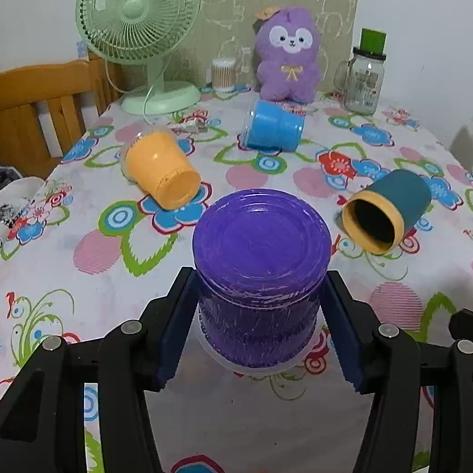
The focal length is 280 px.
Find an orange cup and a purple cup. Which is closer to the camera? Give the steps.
Orange cup: at (163, 170), depth ≈ 27.3 cm
Purple cup: at (261, 275), depth ≈ 9.9 cm
Depths: 9.9 < 27.3
Closer: purple cup
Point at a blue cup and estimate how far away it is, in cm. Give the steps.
Location: (273, 127)
Endpoints: (248, 122), (301, 135)
Size in the image = √((301 - 248)² + (135 - 122)²) = 55 px
Physical size ≈ 7.6 cm
Depth = focal length × physical size / size in the image = 280 × 7.6 / 55 = 38.7 cm
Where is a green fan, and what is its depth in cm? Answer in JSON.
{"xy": [140, 19], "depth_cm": 34.9}
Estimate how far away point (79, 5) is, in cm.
31.1
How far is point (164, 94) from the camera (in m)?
0.530
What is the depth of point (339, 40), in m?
0.579
